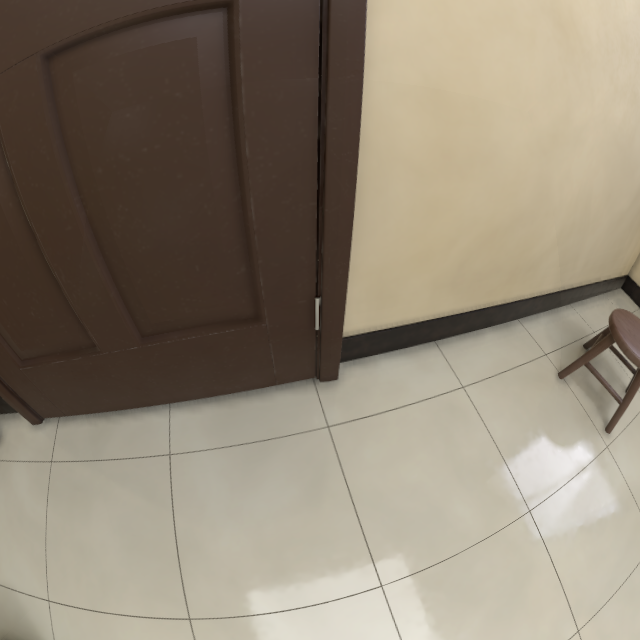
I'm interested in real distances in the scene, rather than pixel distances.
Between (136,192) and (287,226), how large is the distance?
0.816 ft

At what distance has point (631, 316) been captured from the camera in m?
0.647

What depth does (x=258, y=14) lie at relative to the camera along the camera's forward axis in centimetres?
24.4

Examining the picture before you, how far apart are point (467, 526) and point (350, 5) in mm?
953

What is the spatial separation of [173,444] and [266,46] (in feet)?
2.677

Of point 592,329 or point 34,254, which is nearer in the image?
point 34,254

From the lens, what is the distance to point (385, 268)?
66.8cm

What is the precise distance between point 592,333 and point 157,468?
161.4cm

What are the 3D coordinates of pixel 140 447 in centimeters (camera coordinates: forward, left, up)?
(64.3, 45.6, -32.4)

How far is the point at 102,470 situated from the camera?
0.581 m

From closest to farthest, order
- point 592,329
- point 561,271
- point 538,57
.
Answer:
point 538,57 < point 561,271 < point 592,329

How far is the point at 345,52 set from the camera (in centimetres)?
29.5

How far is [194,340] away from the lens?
60.4cm

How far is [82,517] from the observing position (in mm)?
481

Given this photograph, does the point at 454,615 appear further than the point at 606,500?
No

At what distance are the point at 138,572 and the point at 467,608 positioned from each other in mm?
703

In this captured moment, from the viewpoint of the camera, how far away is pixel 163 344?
0.587m

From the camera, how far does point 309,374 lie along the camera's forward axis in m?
0.793

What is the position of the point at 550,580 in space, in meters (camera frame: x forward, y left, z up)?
(0.382, -0.537, -0.607)

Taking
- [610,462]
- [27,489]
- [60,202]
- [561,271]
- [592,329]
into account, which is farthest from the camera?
[592,329]

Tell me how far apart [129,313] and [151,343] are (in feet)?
0.279

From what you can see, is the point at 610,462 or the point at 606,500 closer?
the point at 606,500

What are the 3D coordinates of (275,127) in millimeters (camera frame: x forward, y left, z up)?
(367, 62, 267)
